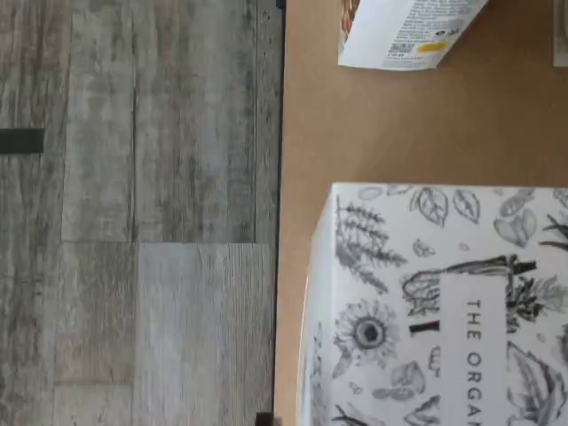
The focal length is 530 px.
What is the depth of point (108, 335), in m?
0.372
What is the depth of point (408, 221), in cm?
12.5
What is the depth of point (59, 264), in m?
0.375
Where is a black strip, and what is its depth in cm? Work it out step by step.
Position in the image: (16, 141)
Edge pixels: (22, 129), (22, 153)
Apparent size = 153 − 129 = 24 px
Actual size ≈ 1.8 cm
Distance = focal length × actual size / apparent size = 530 × 1.8 / 24 = 39.8 cm
